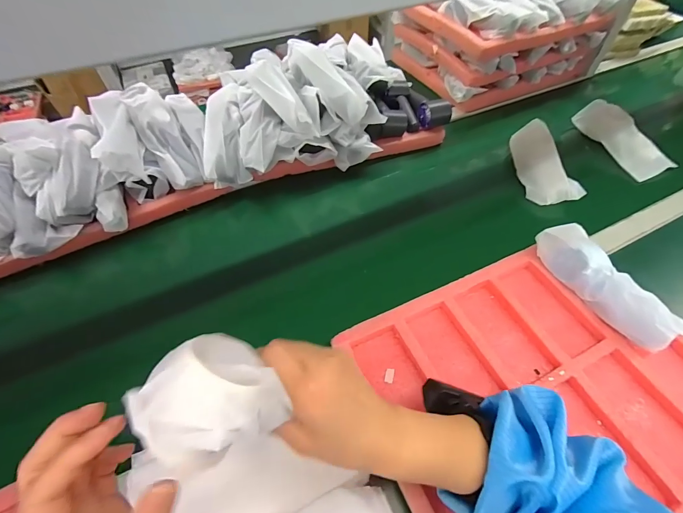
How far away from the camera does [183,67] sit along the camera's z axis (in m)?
2.255

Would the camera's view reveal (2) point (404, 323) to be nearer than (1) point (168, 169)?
Yes

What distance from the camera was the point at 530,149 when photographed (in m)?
0.680

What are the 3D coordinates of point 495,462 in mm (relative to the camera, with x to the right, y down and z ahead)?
(123, 164, 266)

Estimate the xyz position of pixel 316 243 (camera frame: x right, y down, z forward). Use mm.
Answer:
(-51, -27, 686)

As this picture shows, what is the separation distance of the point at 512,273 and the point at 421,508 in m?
0.342

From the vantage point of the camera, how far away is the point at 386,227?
72.9 cm

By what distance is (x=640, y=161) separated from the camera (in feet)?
2.269

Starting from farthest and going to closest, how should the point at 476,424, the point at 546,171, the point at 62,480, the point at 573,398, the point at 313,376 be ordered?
1. the point at 546,171
2. the point at 573,398
3. the point at 476,424
4. the point at 313,376
5. the point at 62,480

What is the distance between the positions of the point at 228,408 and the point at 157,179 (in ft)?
1.793

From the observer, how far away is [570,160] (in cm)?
77.6

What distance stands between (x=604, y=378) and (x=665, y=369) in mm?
85

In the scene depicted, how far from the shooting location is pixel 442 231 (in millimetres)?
740

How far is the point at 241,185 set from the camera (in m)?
0.653

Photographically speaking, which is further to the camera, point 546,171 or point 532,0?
point 532,0

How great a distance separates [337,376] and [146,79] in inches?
111.09

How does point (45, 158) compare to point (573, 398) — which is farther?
point (45, 158)

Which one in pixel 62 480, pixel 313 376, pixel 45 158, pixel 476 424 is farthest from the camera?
pixel 45 158

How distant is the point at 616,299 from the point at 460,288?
189 mm

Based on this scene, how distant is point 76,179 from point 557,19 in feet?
3.397

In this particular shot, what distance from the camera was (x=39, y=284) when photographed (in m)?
0.590

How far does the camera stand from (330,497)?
13.53 inches

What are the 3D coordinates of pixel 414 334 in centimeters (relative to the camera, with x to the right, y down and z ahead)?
(9.7, 10.5, 44.6)
